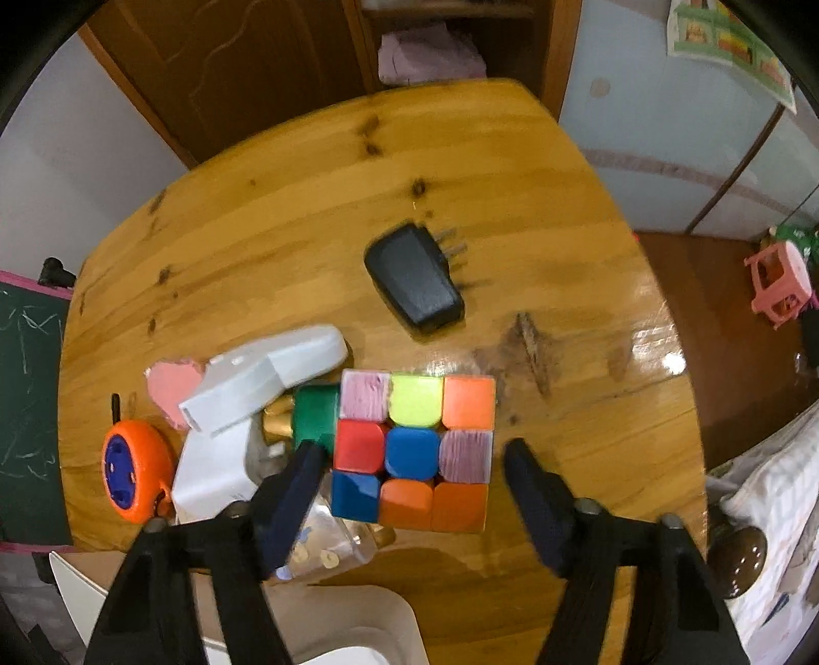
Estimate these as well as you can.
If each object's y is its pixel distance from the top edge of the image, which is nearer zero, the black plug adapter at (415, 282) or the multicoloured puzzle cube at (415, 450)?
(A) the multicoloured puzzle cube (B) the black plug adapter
B
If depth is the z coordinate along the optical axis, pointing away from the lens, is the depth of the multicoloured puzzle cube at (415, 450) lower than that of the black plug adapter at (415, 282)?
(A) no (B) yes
B
